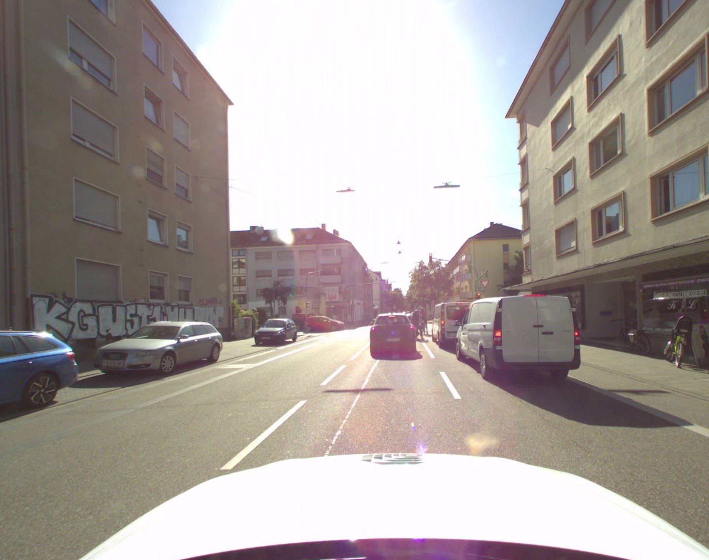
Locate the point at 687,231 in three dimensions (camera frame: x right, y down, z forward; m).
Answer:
(9.24, -1.33, 9.72)

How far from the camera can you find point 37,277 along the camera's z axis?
1252 cm

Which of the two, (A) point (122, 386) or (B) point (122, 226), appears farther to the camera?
(B) point (122, 226)

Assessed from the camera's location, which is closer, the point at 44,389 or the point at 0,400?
the point at 0,400

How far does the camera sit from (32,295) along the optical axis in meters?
12.3

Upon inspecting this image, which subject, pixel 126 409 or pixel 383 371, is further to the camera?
pixel 383 371

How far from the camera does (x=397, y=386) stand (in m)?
7.53

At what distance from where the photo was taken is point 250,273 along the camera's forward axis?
59.4 metres

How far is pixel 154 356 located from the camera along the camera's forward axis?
10649 mm

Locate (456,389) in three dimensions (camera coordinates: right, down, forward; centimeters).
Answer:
(204, 215, 709)

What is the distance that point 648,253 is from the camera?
9702mm

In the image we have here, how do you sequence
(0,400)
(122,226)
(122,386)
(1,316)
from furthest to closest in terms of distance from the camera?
(122,226) → (1,316) → (122,386) → (0,400)

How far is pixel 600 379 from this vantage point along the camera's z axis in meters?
7.78

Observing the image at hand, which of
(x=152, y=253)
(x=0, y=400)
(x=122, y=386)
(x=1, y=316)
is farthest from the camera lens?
(x=152, y=253)

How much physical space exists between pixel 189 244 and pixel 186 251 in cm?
44

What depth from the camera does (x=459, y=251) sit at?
64883 mm

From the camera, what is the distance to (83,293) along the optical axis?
1421 cm

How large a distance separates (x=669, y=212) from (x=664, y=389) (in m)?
6.47

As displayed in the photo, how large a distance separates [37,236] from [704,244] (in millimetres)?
18717

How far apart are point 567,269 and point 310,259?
146 feet

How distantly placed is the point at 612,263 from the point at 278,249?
169 ft

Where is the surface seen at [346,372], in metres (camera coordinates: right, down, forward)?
(-0.16, 2.39, 9.54)

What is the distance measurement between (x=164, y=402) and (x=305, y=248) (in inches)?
2045
